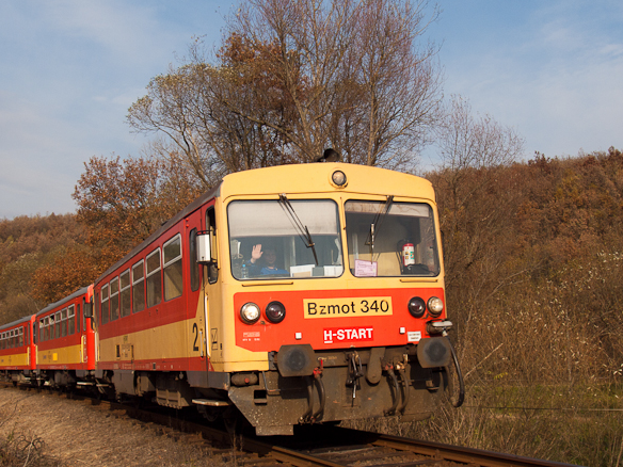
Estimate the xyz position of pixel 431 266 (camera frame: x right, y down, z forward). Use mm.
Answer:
(1331, 361, 7613)

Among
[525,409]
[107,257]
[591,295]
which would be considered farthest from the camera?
[107,257]

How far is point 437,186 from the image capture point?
1803 cm

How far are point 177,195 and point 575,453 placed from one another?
21.8 metres

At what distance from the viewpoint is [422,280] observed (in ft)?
24.4

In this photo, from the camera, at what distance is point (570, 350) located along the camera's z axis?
10309 mm

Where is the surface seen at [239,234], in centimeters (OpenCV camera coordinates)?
(-74, 0, 694)

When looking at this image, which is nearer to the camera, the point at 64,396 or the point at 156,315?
the point at 156,315

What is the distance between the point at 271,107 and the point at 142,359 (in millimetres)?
13342

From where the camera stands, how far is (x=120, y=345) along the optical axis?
40.5ft

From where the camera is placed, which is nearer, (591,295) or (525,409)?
(525,409)

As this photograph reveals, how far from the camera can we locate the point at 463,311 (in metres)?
16.3

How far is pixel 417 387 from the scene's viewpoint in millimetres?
7192

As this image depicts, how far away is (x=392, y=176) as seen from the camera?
7.65 meters

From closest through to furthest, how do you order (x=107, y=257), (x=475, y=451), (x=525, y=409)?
1. (x=475, y=451)
2. (x=525, y=409)
3. (x=107, y=257)

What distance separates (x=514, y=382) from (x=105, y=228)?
23.2 m

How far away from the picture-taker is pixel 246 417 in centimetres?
652

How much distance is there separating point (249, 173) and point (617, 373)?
694cm

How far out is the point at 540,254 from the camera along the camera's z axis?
74.5 feet

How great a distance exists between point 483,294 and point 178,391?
10014mm

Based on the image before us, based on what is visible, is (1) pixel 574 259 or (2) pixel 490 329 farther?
(1) pixel 574 259

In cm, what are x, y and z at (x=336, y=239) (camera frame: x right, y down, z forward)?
(26, 6, 713)

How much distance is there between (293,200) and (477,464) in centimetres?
309
